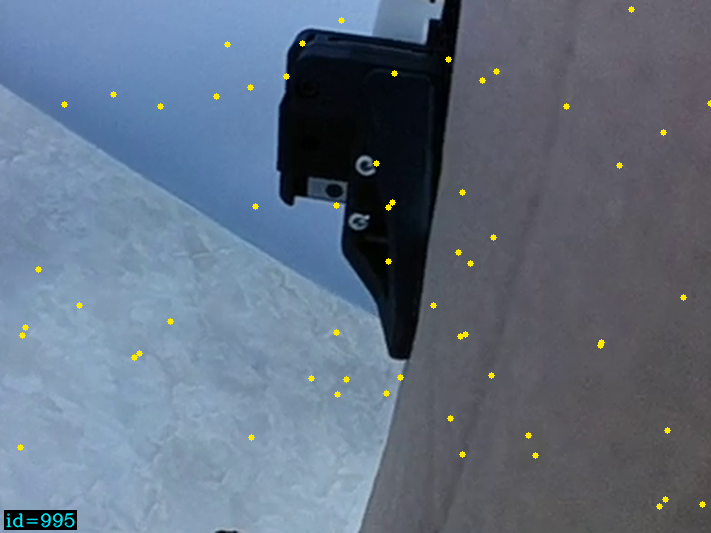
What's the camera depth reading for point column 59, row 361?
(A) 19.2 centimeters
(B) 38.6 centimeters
B
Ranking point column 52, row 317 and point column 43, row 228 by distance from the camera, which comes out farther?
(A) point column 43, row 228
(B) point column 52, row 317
A
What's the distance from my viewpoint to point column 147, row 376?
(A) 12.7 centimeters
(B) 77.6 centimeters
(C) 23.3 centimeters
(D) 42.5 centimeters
D
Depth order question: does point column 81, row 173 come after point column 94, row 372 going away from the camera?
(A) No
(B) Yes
B
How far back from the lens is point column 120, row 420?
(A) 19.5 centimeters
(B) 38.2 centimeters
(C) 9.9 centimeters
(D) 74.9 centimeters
B
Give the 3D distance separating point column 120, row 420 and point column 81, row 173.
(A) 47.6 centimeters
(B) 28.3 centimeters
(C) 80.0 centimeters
B
